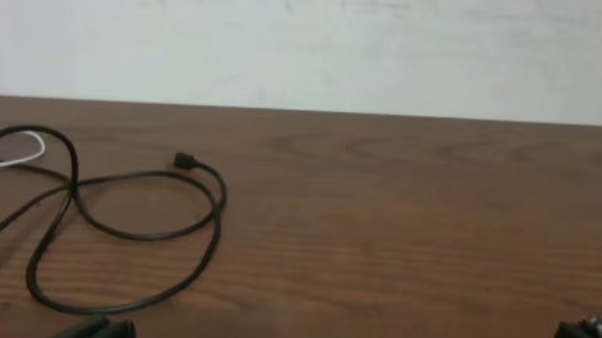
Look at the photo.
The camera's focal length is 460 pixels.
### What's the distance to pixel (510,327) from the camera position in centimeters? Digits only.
30.4

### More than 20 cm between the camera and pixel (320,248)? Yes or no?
yes

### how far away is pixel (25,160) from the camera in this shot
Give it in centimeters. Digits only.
48.6

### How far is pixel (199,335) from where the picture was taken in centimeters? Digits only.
29.9

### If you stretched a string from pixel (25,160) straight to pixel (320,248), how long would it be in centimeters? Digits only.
32.0

